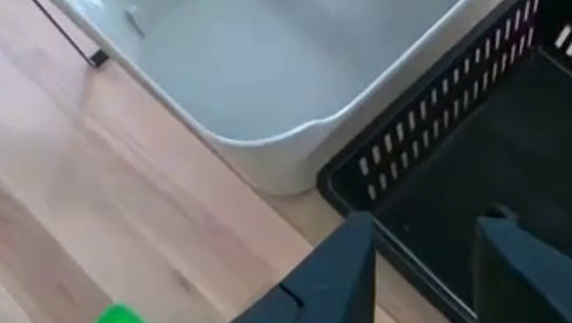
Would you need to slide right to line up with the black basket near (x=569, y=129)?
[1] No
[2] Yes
2
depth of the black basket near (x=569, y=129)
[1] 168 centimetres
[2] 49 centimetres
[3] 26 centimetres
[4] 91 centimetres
3
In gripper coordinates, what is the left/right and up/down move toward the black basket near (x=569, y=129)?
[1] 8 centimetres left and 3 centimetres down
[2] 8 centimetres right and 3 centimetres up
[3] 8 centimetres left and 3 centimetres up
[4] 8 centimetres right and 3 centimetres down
4
